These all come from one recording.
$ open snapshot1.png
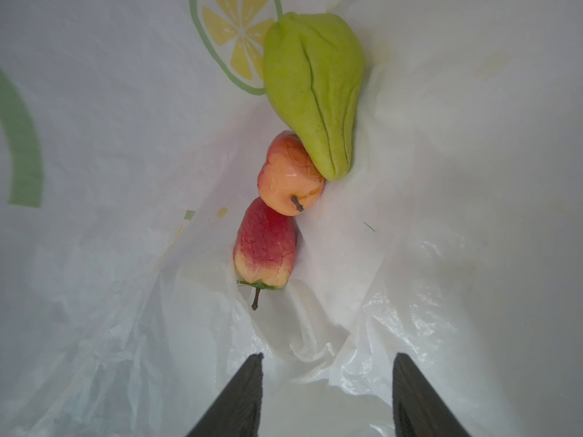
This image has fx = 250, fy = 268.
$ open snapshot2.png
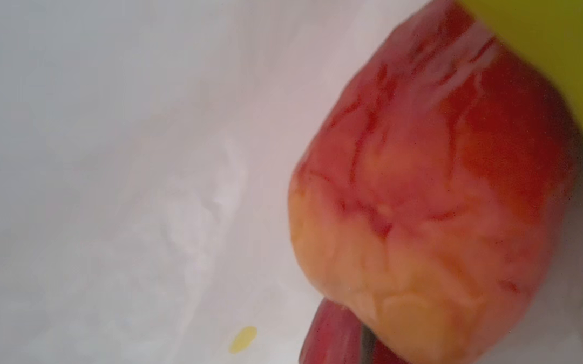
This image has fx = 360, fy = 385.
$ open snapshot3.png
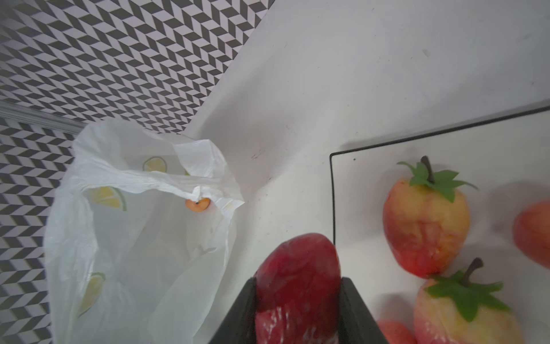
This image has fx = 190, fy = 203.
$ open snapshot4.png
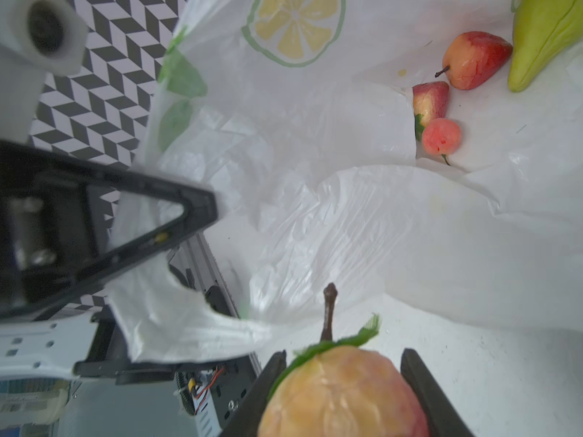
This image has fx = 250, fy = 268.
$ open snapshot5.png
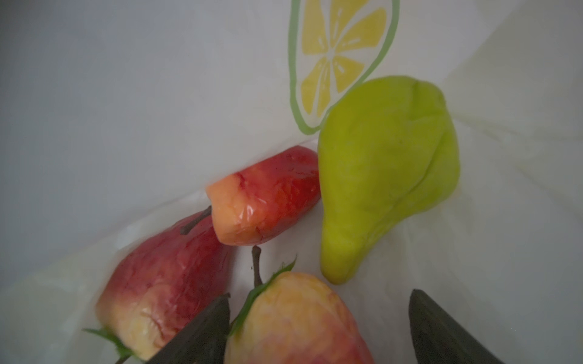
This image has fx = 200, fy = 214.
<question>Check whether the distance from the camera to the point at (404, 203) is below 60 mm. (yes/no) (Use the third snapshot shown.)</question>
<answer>No.</answer>
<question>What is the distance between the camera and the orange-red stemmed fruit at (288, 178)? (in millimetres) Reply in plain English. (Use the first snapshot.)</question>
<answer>The camera sees the orange-red stemmed fruit at (288, 178) at a depth of 166 mm.</answer>
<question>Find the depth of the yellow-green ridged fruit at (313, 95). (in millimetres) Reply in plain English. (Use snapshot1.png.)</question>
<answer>The image puts the yellow-green ridged fruit at (313, 95) at a depth of 139 mm.</answer>
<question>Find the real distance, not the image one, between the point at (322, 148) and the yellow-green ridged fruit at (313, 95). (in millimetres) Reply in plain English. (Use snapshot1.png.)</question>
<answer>In the real scene, the point at (322, 148) and the yellow-green ridged fruit at (313, 95) are separated by 28 mm, point to point.</answer>
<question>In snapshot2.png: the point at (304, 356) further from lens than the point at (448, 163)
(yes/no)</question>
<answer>Yes.</answer>
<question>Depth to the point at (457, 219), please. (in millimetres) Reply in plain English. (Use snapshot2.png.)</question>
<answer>From where the picture was taken, the point at (457, 219) is about 57 mm away.</answer>
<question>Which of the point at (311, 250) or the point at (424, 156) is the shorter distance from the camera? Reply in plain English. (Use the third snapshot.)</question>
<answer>Between the point at (424, 156) and the point at (311, 250), the nearer to the camera turns out to be the point at (311, 250).</answer>
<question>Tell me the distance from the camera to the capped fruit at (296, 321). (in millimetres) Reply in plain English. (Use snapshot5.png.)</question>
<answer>From the look of it, the capped fruit at (296, 321) is 74 mm from the camera.</answer>
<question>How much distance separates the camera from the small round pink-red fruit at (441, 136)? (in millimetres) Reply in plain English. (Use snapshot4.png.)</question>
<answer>The distance from the camera to the small round pink-red fruit at (441, 136) is 236 mm.</answer>
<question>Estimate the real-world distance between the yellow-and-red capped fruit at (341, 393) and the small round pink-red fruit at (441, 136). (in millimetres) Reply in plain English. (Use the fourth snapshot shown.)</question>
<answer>The 3D distance between the yellow-and-red capped fruit at (341, 393) and the small round pink-red fruit at (441, 136) comes to 255 mm.</answer>
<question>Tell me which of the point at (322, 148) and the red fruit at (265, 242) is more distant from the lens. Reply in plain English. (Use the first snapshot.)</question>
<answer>Between the point at (322, 148) and the red fruit at (265, 242), the one lying at greater depth is the red fruit at (265, 242).</answer>
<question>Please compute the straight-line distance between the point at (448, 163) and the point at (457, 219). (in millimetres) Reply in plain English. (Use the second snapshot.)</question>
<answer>The point at (448, 163) and the point at (457, 219) sit about 9 mm from each other.</answer>
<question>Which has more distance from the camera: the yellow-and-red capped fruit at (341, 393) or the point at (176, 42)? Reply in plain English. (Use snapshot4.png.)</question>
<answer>Between the point at (176, 42) and the yellow-and-red capped fruit at (341, 393), the one lying at greater depth is the point at (176, 42).</answer>
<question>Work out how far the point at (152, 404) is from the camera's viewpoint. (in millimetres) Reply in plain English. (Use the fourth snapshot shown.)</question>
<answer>In camera coordinates, the point at (152, 404) has a depth of 401 mm.</answer>
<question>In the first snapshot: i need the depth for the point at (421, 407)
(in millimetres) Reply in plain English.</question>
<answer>In camera coordinates, the point at (421, 407) has a depth of 63 mm.</answer>
